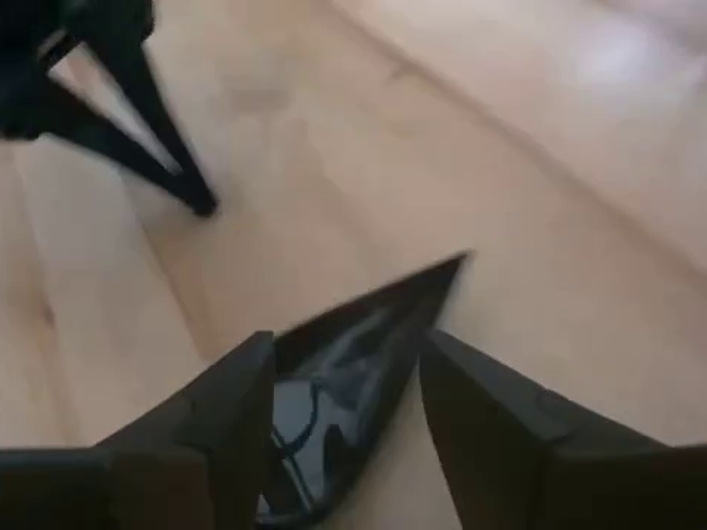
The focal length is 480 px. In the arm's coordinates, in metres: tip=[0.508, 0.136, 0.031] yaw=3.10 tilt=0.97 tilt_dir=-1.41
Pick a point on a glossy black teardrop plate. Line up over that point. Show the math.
Glossy black teardrop plate: pixel (357, 354)
Spot straight below the gripper: (374, 391)
Offset right in the picture ≈ -0.004 m
Offset up in the picture ≈ 0.011 m
Picture right, in the arm's axes = (cos(yaw), sin(yaw)) = (cos(3.10), sin(3.10)) = (-0.999, 0.042)
Picture up, in the arm's axes = (-sin(yaw), cos(yaw)) = (-0.042, -0.999)
Move = offset right × picture right + offset up × picture up = -0.004 × (-0.999, 0.042) + 0.011 × (-0.042, -0.999) = (0.004, -0.011) m
Target = tip + move = (0.508, 0.136) + (0.004, -0.011) = (0.512, 0.125) m
Distance to move = √(0.004² + (-0.011)²) = 0.012 m
Already lined up (within 0.02 m)? 0.012 < 0.02, so yes
